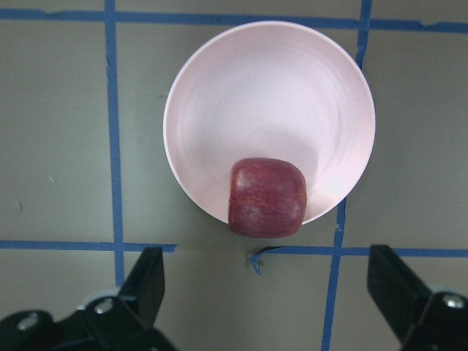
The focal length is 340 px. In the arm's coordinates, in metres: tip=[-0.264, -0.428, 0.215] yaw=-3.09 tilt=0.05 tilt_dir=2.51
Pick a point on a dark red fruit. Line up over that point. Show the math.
Dark red fruit: pixel (268, 193)
Going straight down, the gripper lands at: (251, 185)
Gap right in the image: about 0.014 m
Gap up in the image: about -0.007 m
Image right, in the arm's axes = (cos(yaw), sin(yaw)) = (cos(-3.09), sin(-3.09)) = (-0.999, -0.052)
Image up, in the arm's axes = (-sin(yaw), cos(yaw)) = (0.052, -0.999)
Move = gap right * image right + gap up * image up = 0.014 * (-0.999, -0.052) + (-0.007) * (0.052, -0.999) = (-0.014, 0.006) m
New position = tip + move = (-0.264, -0.428) + (-0.014, 0.006) = (-0.278, -0.422) m
Length of the move = sqrt((-0.014)^2 + 0.006^2) = 0.015 m
Lined up already (within 0.02 m)? 0.015 < 0.02, so yes
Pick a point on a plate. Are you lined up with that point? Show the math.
Plate: pixel (270, 89)
Going straight down, the gripper lands at: (251, 185)
Gap right in the image: about 0.022 m
Gap up in the image: about 0.077 m
Image right, in the arm's axes = (cos(yaw), sin(yaw)) = (cos(-3.09), sin(-3.09)) = (-0.999, -0.052)
Image up, in the arm's axes = (-sin(yaw), cos(yaw)) = (0.052, -0.999)
Move = gap right * image right + gap up * image up = 0.022 * (-0.999, -0.052) + 0.077 * (0.052, -0.999) = (-0.018, -0.078) m
New position = tip + move = (-0.264, -0.428) + (-0.018, -0.078) = (-0.282, -0.506) m
Length of the move = sqrt((-0.018)^2 + (-0.078)^2) = 0.080 m
Lined up (within 0.02 m)? 0.080 >= 0.02, so no
